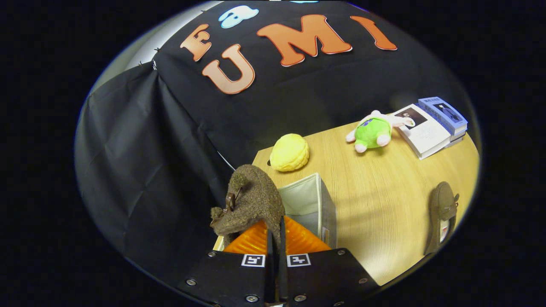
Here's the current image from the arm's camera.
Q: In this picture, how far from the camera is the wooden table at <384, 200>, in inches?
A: 10.3 in
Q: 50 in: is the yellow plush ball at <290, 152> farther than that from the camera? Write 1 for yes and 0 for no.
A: 0
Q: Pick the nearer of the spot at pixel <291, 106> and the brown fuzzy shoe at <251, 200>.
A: the brown fuzzy shoe at <251, 200>
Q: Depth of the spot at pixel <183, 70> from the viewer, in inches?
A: 22.9 in
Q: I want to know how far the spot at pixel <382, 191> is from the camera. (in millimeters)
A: 284 mm
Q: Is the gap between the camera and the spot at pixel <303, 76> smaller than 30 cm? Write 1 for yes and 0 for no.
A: 0
